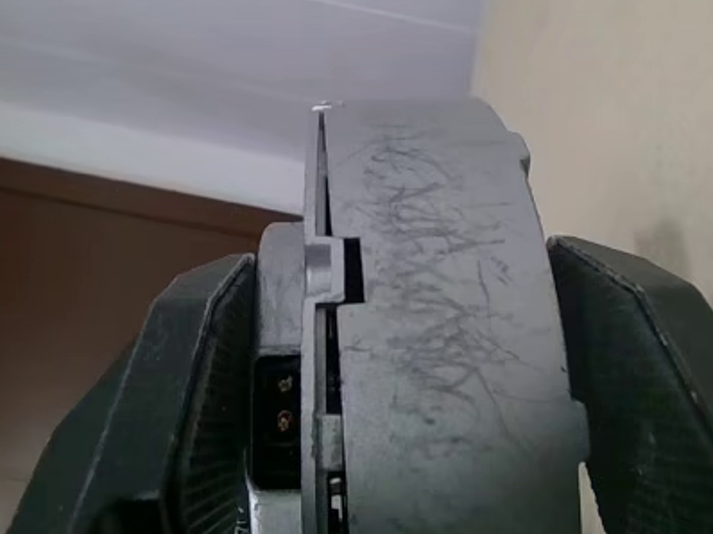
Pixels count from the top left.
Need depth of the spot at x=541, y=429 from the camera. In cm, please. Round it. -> 8 cm.
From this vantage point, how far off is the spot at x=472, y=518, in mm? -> 75 mm.
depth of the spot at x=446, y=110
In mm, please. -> 106 mm.
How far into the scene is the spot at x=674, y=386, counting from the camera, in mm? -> 69 mm.
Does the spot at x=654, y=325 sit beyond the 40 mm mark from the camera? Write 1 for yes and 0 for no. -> 1
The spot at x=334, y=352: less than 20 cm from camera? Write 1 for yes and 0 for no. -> 1
